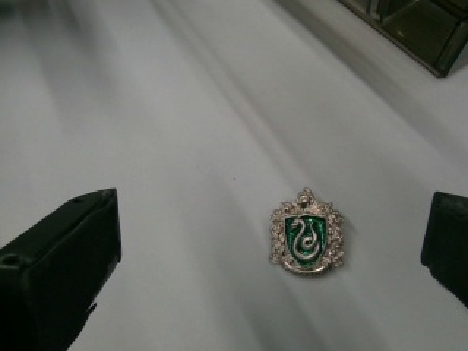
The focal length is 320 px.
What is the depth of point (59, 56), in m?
0.237
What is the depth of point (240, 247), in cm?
15.5
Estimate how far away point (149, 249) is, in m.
0.162
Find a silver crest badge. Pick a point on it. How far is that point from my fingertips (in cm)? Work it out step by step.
Where the fingertips would meet: pixel (262, 199), depth ≈ 11.2 cm
Silver crest badge: pixel (306, 227), depth ≈ 14.3 cm
Forward = object depth - fingertip depth = 14.3 - 11.2 = 3.1 cm
Right of the fingertips ≈ 2.2 cm
Down from the fingertips ≈ 1.5 cm
Straight-line distance = √(forward² + right² + down²) = √(3.1² + 2.2² + 1.5²) = 4.1 cm
